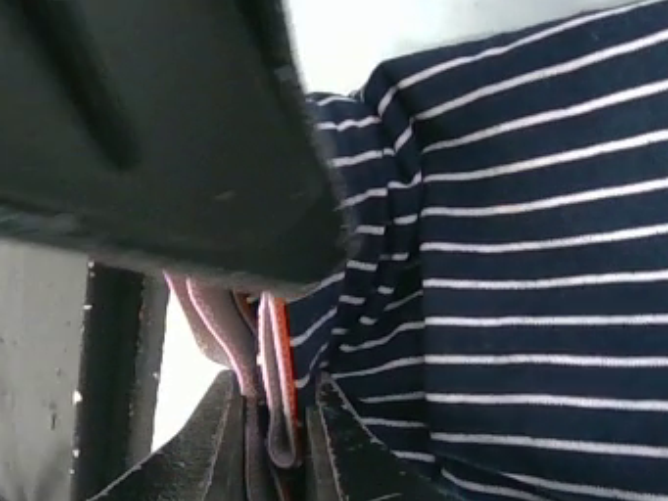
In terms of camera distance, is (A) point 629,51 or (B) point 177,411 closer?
(A) point 629,51

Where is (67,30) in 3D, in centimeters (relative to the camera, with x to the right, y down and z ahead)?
(-2.5, -2.1, 7.2)

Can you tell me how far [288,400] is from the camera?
0.126m

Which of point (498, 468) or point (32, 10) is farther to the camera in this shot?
point (498, 468)

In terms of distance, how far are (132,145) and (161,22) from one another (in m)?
0.013

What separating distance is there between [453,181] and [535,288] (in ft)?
0.079

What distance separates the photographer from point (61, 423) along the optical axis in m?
0.248

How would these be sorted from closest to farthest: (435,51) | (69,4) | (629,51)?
(69,4) → (629,51) → (435,51)

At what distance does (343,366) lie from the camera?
0.145m

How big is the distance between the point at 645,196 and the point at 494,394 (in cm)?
3.9

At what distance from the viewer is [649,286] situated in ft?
0.375

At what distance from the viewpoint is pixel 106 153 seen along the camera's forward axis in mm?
78

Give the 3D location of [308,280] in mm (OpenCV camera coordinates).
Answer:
(-3, 4, 98)

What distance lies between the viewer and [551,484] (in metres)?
0.122

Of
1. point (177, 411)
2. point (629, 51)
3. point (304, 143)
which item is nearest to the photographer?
point (304, 143)

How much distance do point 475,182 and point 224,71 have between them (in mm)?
60

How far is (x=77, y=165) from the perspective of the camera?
0.250 feet

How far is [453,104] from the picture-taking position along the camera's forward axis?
5.31 inches

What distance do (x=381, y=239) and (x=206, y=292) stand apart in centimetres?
3.2

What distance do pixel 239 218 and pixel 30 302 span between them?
18.7 cm

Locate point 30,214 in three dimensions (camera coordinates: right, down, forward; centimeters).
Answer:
(-2.9, -0.3, 7.2)

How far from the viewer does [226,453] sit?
9.9 centimetres

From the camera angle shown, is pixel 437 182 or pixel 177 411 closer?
pixel 437 182
